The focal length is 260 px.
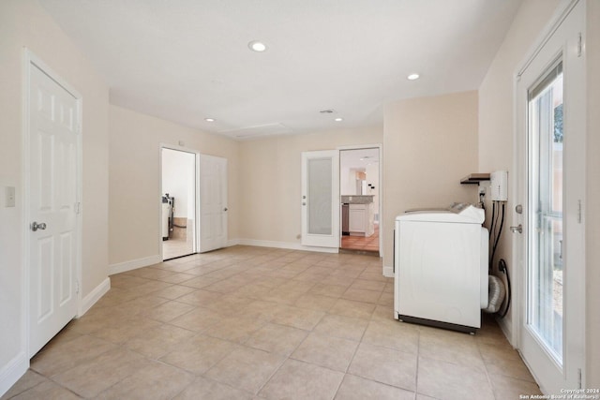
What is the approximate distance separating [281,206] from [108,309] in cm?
388

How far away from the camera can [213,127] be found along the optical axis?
526 cm

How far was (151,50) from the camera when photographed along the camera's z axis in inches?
98.0

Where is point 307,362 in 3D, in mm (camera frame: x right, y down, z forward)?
(48, 1121, 1821)

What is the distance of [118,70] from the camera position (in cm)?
289

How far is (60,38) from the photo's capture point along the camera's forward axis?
7.20 ft

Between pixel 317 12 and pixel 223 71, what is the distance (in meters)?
1.35

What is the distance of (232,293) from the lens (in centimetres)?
316

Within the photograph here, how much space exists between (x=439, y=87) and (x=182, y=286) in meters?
4.14

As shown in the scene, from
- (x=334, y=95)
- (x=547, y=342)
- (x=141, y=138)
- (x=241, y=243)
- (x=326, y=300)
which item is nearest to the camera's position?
(x=547, y=342)

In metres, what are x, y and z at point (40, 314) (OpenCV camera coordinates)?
(-1.88, 0.83, 1.92)

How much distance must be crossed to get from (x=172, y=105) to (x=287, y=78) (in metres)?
1.96

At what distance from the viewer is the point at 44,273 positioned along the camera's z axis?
6.50 feet

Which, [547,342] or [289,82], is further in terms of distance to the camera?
[289,82]

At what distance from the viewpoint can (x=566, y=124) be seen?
1.28 meters

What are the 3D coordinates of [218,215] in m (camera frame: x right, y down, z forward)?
(-1.82, 0.36, 5.93)

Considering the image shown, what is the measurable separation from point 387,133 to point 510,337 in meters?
2.74

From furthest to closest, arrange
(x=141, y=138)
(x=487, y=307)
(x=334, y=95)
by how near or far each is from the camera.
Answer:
(x=141, y=138)
(x=334, y=95)
(x=487, y=307)

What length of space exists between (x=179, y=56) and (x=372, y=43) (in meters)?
1.85

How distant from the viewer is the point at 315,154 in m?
5.69

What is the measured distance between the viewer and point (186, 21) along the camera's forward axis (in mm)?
2082

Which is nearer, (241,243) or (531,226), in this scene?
(531,226)
